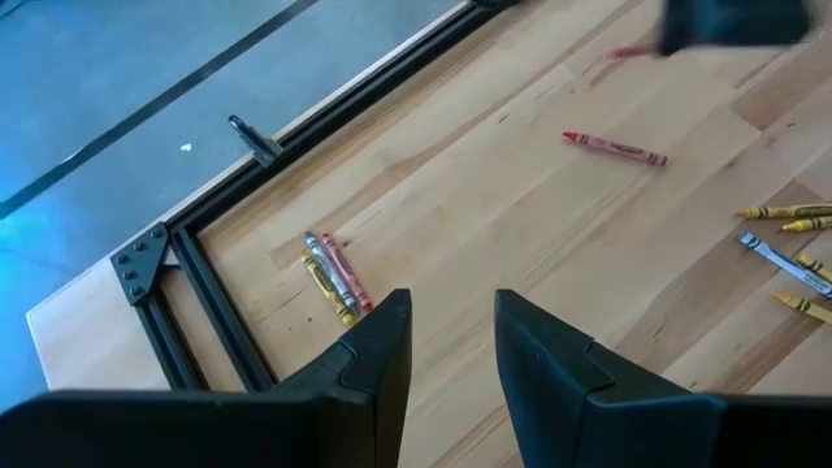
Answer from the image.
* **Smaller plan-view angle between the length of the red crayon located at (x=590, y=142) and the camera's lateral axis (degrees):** 23°
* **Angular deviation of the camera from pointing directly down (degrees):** 23°
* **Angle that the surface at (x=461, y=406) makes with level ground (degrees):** 0°
